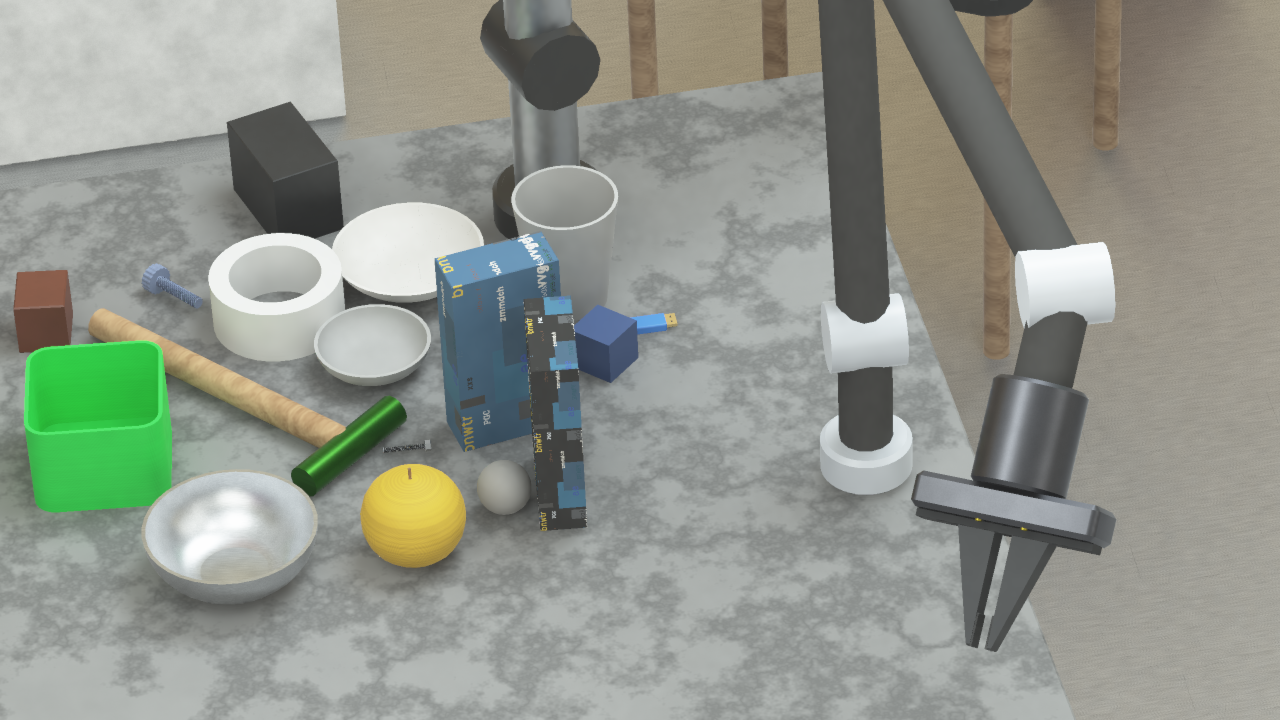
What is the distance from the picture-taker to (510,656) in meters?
4.060

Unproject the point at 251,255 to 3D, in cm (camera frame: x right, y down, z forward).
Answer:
(-31.8, -8.6, 438.9)

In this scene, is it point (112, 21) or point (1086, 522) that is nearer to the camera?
point (1086, 522)

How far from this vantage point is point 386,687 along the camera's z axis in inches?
158.97

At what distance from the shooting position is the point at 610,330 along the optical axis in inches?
169.37

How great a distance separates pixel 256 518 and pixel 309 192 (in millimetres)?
377

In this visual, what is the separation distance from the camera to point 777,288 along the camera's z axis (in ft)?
14.433

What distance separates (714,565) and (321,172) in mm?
542

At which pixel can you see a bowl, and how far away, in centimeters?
(402, 249), 445.2 centimeters

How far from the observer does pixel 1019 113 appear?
5.860 m

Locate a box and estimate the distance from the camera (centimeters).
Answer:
[285, 173], 442.6 centimeters

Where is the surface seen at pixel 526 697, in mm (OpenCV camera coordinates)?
(-85, 253, 4023)

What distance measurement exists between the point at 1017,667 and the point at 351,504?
1.813ft

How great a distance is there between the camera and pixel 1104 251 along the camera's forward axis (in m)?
3.691

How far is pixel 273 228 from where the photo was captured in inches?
175.57

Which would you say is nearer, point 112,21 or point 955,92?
point 955,92

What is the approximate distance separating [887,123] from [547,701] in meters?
1.936

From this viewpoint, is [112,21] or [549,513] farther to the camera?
[112,21]

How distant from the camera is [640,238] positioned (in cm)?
445.8
